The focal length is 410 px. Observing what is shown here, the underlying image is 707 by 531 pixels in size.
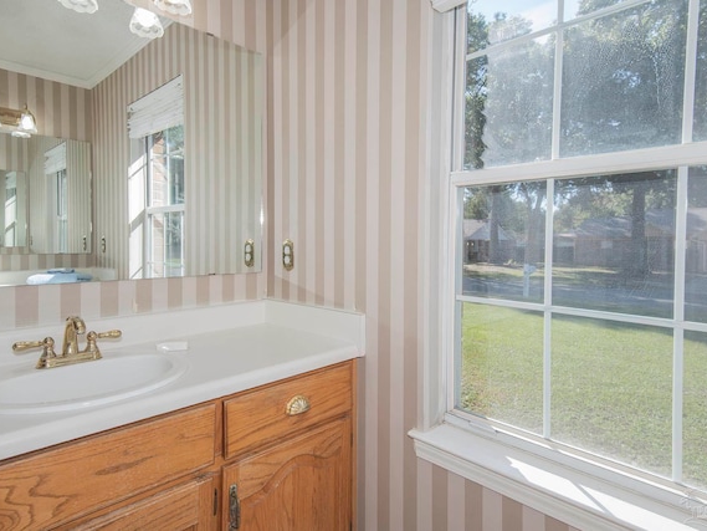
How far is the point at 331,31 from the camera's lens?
147 centimetres

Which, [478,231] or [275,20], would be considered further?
[275,20]

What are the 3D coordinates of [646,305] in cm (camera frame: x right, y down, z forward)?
(66, 9, 92)

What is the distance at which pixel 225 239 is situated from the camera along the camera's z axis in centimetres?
167

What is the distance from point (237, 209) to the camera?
5.59ft

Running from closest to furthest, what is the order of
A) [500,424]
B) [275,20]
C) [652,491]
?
[652,491] → [500,424] → [275,20]

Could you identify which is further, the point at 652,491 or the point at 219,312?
the point at 219,312

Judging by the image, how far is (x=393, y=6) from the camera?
1.28m

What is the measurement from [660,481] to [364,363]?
831 mm

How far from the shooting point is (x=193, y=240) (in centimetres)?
158

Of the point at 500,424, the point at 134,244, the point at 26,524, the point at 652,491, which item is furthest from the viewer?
the point at 134,244

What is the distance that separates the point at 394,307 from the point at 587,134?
71cm

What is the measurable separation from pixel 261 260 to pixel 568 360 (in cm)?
121

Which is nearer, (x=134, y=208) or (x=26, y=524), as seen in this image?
(x=26, y=524)

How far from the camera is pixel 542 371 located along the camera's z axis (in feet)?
3.56

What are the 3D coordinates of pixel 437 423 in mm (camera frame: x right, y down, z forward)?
(263, 491, 1269)

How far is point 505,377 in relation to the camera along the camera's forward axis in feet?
3.81

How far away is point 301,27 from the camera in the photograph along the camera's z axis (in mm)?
1576

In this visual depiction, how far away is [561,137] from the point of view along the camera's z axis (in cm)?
104

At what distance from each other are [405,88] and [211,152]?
0.83 meters

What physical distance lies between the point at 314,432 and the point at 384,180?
0.82m

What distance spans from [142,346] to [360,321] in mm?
732

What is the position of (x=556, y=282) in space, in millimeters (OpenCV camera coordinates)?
(524, 45, 1054)
